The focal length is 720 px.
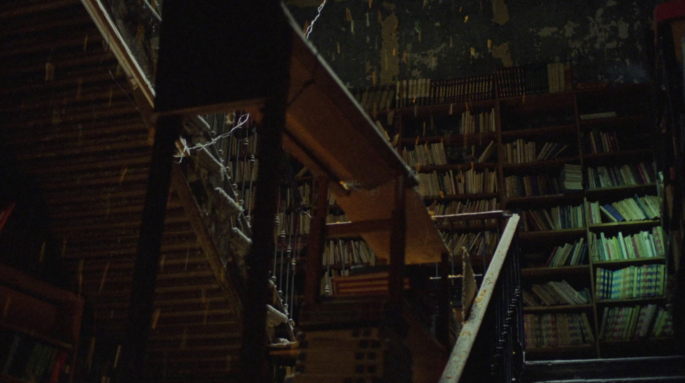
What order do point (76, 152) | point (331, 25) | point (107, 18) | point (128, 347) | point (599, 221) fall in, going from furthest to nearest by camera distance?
point (331, 25) > point (599, 221) > point (76, 152) > point (107, 18) > point (128, 347)

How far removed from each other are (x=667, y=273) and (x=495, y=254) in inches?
84.3

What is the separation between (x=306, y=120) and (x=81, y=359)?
343 cm

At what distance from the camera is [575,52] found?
705 cm

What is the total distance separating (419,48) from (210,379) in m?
4.32

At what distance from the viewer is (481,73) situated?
728cm

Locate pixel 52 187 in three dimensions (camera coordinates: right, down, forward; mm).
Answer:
(-1697, -22, 4163)

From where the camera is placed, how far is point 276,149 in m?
1.89

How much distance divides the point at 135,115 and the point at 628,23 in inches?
205

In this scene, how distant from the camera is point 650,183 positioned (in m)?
5.91

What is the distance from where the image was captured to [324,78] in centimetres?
208

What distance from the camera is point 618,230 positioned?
6.02 meters

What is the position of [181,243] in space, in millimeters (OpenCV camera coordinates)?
(-911, 295, 4033)

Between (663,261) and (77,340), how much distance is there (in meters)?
4.40

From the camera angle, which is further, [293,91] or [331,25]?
[331,25]

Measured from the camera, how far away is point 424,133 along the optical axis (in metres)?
7.10

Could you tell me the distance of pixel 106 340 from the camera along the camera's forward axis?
4.96 meters

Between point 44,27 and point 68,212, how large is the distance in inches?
48.3

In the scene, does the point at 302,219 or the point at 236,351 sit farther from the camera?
the point at 302,219

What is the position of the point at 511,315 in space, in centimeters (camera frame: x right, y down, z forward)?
(94, 69, 401)

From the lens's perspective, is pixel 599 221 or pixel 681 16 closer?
pixel 681 16

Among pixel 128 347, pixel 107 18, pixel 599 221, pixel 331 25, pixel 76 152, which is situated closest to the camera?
pixel 128 347

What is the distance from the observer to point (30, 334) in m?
4.21
